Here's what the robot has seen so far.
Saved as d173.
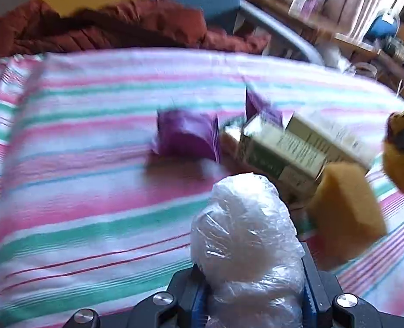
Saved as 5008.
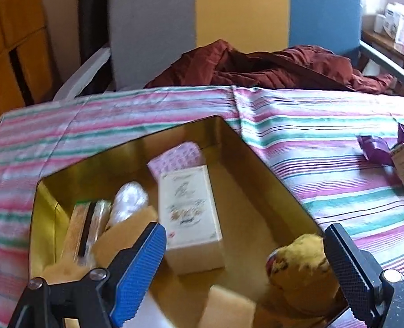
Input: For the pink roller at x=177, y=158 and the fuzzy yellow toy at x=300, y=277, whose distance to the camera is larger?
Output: the pink roller
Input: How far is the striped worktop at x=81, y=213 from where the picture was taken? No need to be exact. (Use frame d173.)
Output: 184 millimeters
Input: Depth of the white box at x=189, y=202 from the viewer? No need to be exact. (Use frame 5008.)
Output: 224 millimeters
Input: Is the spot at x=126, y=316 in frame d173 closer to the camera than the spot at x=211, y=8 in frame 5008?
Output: yes
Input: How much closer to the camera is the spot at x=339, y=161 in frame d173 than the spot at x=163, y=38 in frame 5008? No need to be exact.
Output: 641 millimeters
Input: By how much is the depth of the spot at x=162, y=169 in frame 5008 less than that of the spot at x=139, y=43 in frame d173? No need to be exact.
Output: 158 millimeters
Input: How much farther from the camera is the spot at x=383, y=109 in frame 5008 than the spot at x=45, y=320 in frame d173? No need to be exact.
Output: 301 millimeters
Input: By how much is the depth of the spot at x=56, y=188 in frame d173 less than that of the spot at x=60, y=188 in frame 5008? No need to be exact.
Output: 101 millimeters
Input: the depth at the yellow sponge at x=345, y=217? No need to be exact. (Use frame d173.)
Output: 180 millimeters
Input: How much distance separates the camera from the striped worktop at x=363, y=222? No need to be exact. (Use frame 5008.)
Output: 238 millimeters
